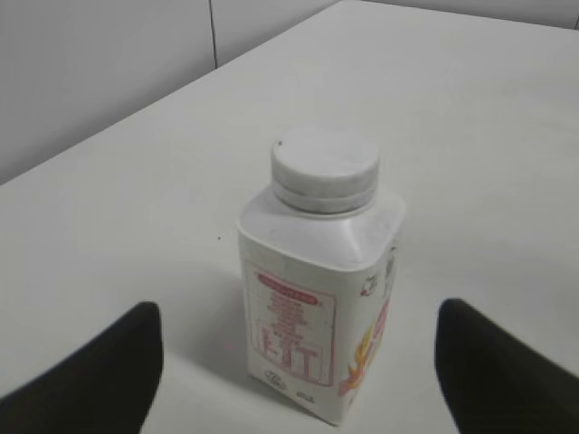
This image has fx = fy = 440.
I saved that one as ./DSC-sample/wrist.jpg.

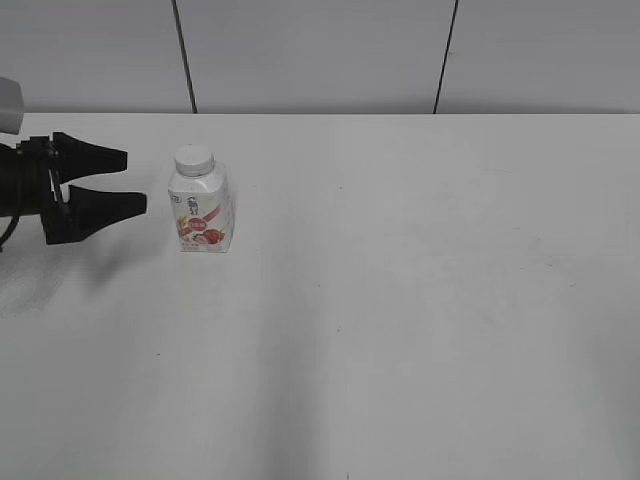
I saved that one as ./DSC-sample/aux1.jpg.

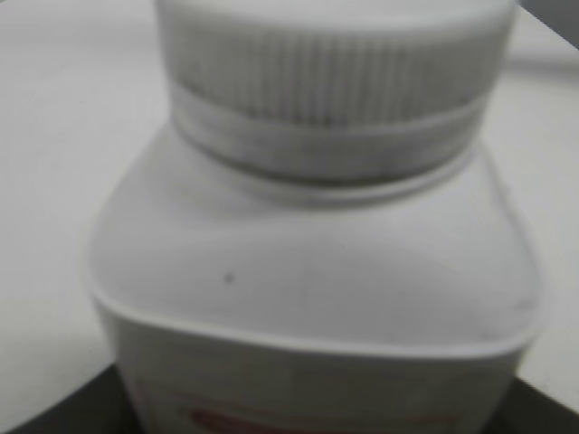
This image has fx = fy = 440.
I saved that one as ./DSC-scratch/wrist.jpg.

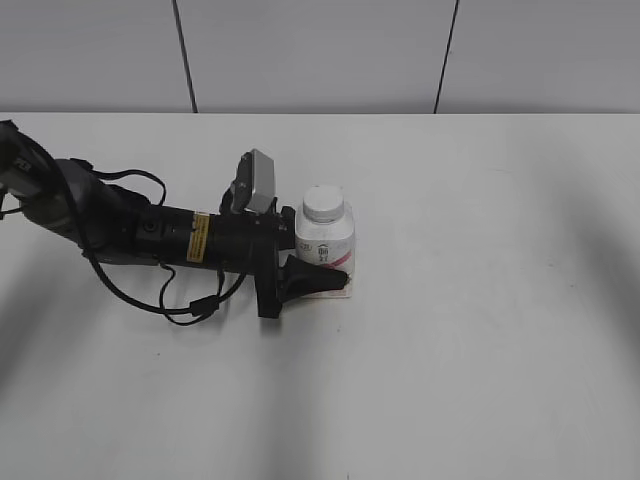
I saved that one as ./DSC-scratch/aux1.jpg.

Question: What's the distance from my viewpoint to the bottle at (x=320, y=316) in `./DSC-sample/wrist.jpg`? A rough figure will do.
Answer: The scene depth at the bottle at (x=320, y=316) in `./DSC-sample/wrist.jpg` is 7 inches.

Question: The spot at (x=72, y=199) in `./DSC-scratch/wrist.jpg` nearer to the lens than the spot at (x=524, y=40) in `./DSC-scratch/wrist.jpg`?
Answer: yes

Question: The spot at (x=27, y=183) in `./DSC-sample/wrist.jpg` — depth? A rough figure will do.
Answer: The estimated depth of the spot at (x=27, y=183) in `./DSC-sample/wrist.jpg` from the camera is 13 inches.

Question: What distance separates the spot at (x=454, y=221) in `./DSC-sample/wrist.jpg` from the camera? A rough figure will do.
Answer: The distance between the lens and the spot at (x=454, y=221) in `./DSC-sample/wrist.jpg` is 12 inches.

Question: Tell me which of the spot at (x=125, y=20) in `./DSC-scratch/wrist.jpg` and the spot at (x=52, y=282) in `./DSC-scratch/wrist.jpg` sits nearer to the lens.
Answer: Of the spot at (x=125, y=20) in `./DSC-scratch/wrist.jpg` and the spot at (x=52, y=282) in `./DSC-scratch/wrist.jpg`, the shallower in depth is the spot at (x=52, y=282) in `./DSC-scratch/wrist.jpg`.

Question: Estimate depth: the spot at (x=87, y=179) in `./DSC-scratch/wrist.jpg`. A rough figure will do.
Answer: Judging by eye, the spot at (x=87, y=179) in `./DSC-scratch/wrist.jpg` is 8 inches from the camera.

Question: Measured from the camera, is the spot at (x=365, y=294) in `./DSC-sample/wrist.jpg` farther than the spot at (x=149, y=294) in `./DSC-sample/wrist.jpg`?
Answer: no

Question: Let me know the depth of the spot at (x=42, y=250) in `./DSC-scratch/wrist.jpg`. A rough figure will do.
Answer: From the lens, the spot at (x=42, y=250) in `./DSC-scratch/wrist.jpg` is about 7 inches away.

